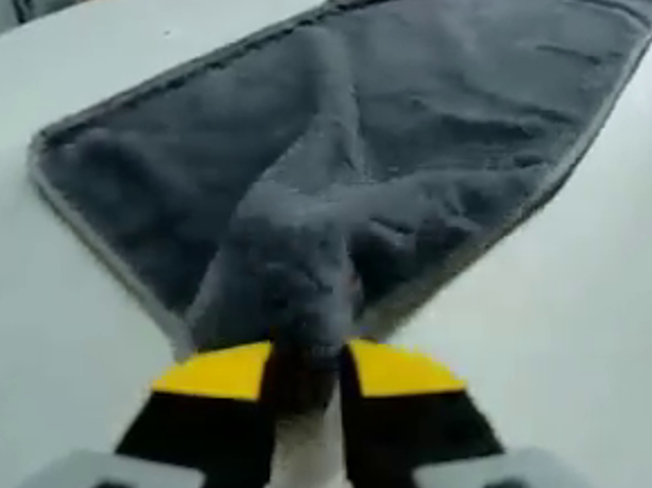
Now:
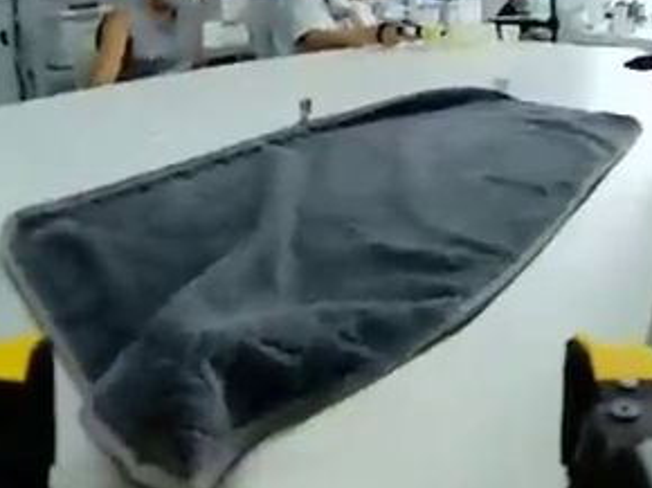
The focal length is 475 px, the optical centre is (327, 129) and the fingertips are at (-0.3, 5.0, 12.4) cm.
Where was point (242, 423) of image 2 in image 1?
[358, 319]
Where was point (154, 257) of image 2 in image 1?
[205, 153]
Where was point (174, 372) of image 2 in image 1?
[284, 276]
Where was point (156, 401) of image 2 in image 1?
[271, 316]
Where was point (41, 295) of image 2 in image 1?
[88, 217]
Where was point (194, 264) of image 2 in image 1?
[255, 153]
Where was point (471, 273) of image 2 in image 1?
[546, 141]
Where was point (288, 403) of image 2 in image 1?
[394, 290]
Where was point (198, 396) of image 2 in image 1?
[314, 301]
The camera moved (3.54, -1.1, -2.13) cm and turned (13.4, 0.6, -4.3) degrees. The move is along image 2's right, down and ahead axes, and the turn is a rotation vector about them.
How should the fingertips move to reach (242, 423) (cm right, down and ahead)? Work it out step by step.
In image 1: (358, 319)
Lens distortion: too large to triangulate
Depth by eye ~ 16.1 cm
Right of the camera ~ -3.4 cm
Down from the camera ~ 11.7 cm
From the fingertips = (right, down, depth) - fingertips = (-3.4, 11.7, 16.1) - (-0.3, 5.0, 12.4) = (-3.1, 6.7, 3.7) cm
Would closing now pinch that exact spot? no
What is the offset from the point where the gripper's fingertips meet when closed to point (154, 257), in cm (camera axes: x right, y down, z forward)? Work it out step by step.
In image 1: (205, 153)
Lens distortion: too large to triangulate
Depth by eye ~ 28.7 cm
Right of the camera ~ -11.3 cm
Down from the camera ~ 8.3 cm
From the fingertips = (right, down, depth) - fingertips = (-11.3, 8.3, 28.7) - (-0.3, 5.0, 12.4) = (-11.0, 3.3, 16.3) cm
Would closing now pinch that exact spot? no
